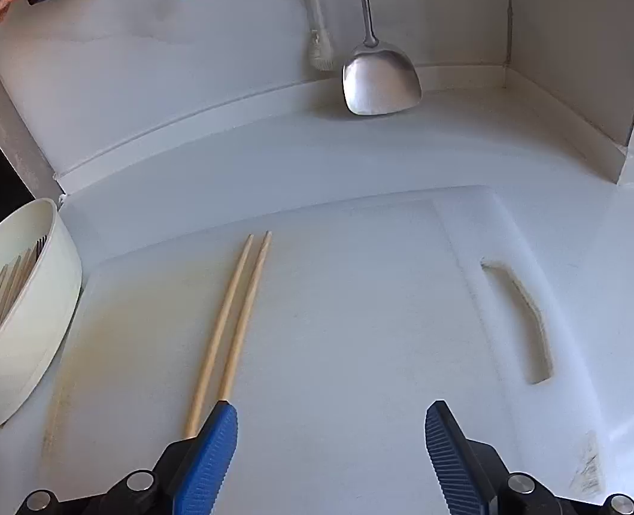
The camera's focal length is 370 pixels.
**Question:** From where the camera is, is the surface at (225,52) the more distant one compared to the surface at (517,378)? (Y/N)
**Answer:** Y

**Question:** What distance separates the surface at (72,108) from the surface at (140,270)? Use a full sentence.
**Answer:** The segment joining the surface at (72,108) and the surface at (140,270) has a length of 35.8 centimetres.

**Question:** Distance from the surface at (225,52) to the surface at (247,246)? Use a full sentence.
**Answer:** The direct distance between the surface at (247,246) and the surface at (225,52) works out to 32.4 centimetres.

